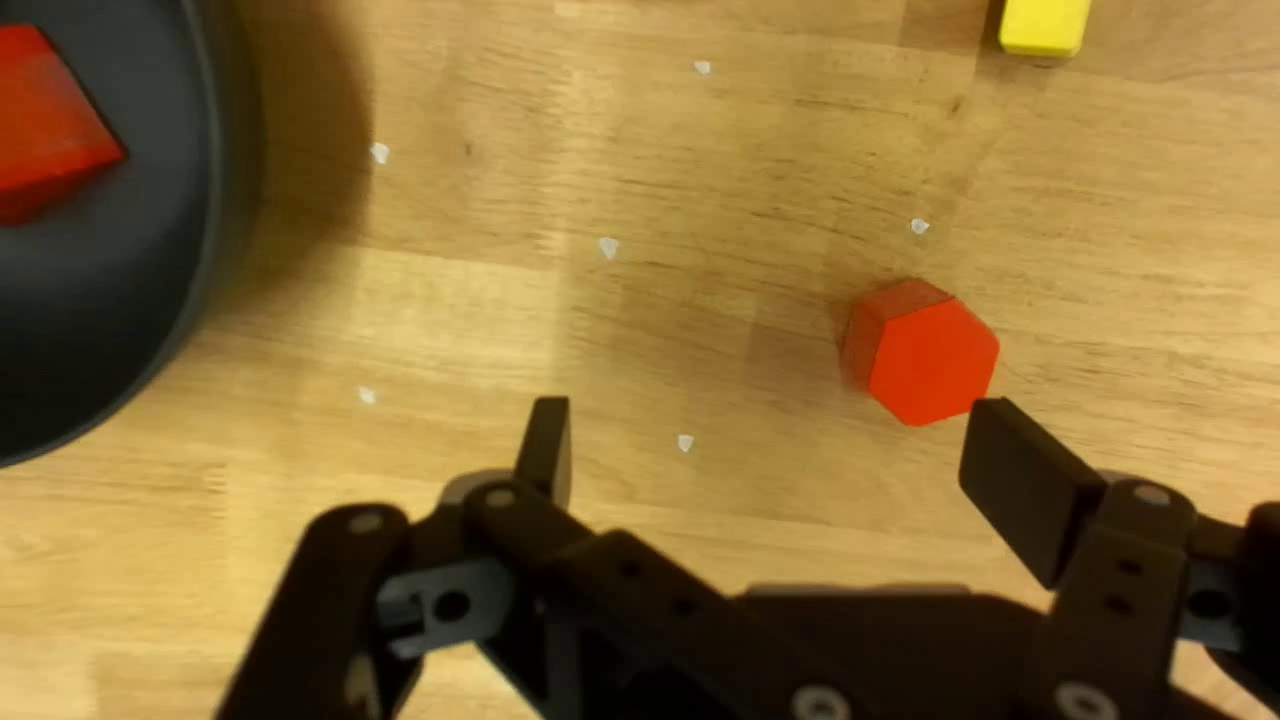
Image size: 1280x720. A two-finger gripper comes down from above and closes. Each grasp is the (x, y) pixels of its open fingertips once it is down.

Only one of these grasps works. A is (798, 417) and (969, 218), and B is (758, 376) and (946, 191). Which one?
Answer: A

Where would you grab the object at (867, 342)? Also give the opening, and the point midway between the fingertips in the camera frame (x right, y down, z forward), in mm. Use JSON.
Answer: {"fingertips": [[839, 412], [968, 262]], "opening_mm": 59, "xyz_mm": [80, -8, 226]}

